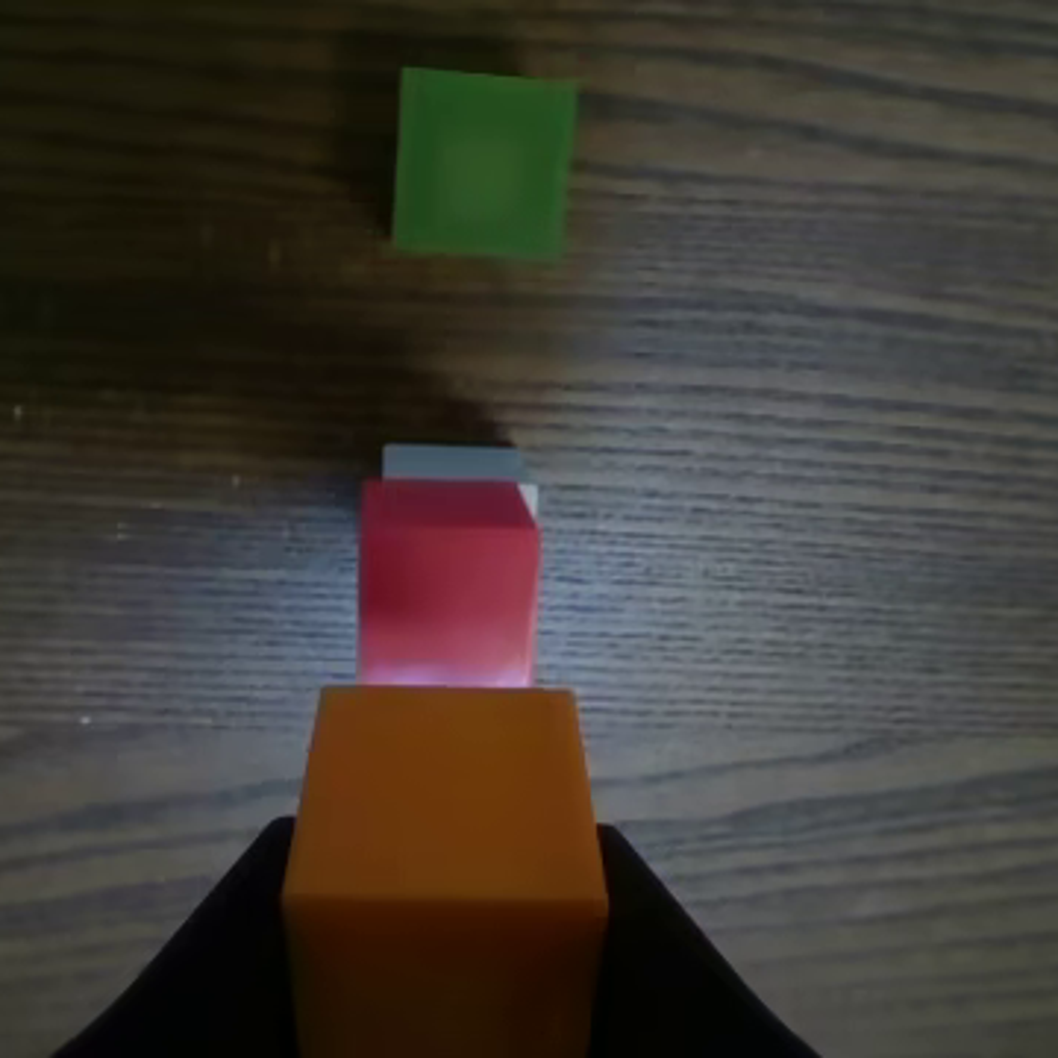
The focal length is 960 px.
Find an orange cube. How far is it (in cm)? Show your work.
Location: (445, 883)
Edges: (289, 872), (601, 872)
Apparent span = 601 − 289 = 312 px
Actual span ≈ 2.6 cm
Distance = focal length × actual span ÷ apparent span = 960 × 2.6 ÷ 312 = 8.0 cm
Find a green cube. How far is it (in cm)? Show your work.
Location: (486, 127)
Edges: (479, 255), (489, 76)
Apparent span = √((489 − 479)² + (255 − 76)²) = 179 px
Actual span ≈ 2.5 cm
Distance = focal length × actual span ÷ apparent span = 960 × 2.5 ÷ 179 = 13.4 cm
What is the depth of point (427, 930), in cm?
7.8
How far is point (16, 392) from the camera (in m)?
0.176
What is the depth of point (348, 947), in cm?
7.9
